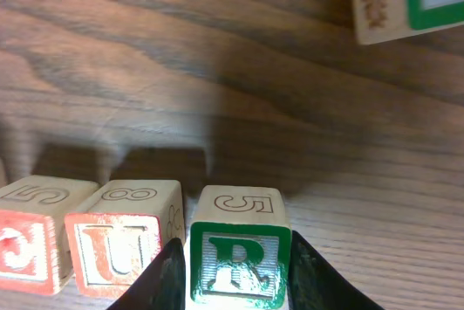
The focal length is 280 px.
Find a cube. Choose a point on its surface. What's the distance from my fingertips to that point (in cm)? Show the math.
Where the fingertips would meet: pixel (226, 259), depth ≈ 9.5 cm
Cube: pixel (240, 227), depth ≈ 8.2 cm
Forward = object depth - fingertip depth = 8.2 - 9.5 = -1.3 cm
Right of the fingertips ≈ 0.4 cm
Down from the fingertips ≈ -1.4 cm
Total distance = √(forward² + right² + down²) = √((-1.3)² + 0.4² + (-1.4)²) = 2.0 cm
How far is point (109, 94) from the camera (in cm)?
10.5
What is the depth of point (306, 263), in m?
0.07
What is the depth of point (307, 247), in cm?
8.0
